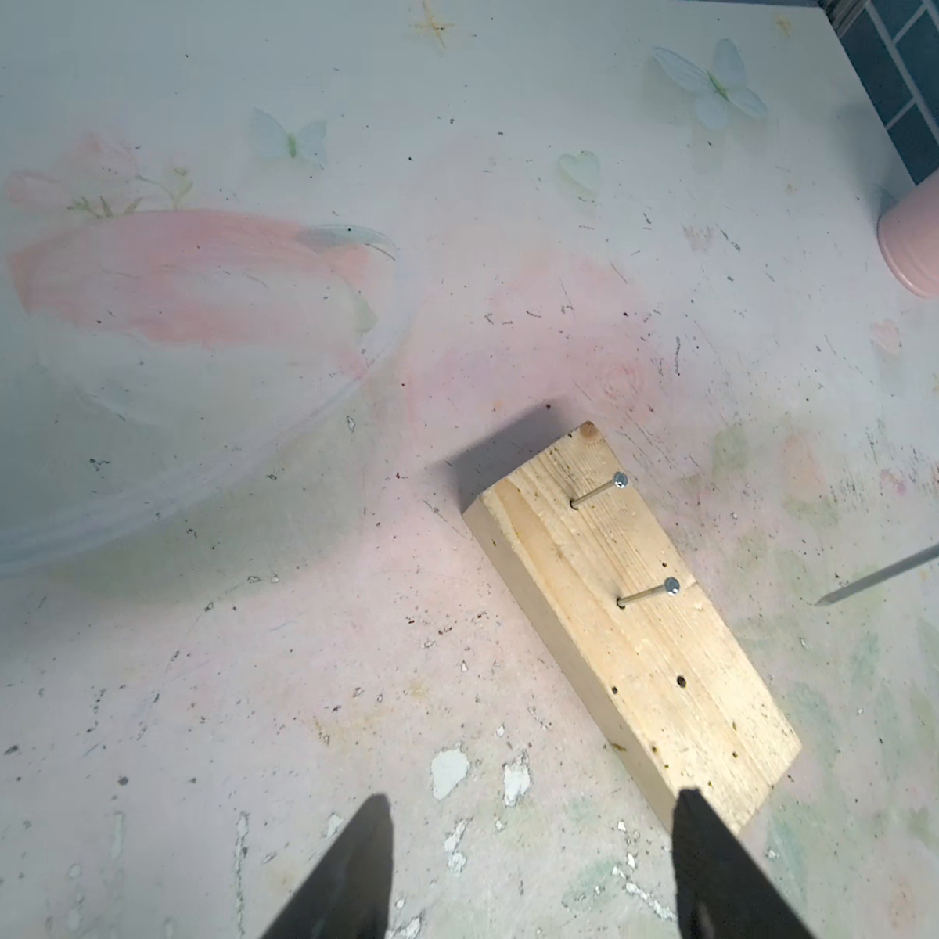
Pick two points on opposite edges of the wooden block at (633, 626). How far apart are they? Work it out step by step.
Real size ≈ 19.8 cm
Edges: (526, 462), (754, 812)
Apparent size = √((754 - 526)² + (812 - 462)²) = 418 px
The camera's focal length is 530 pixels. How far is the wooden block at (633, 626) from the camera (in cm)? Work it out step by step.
Distance = focal length · real size / apparent size = 530 · 19.8 / 418 = 25.1 cm
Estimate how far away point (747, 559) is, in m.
0.349
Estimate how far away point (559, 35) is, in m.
0.408
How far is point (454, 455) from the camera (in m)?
0.295
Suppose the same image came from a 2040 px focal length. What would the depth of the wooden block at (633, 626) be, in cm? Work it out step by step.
Distance = focal length · real size / apparent size = 2040 · 19.8 / 418 = 96.6 cm
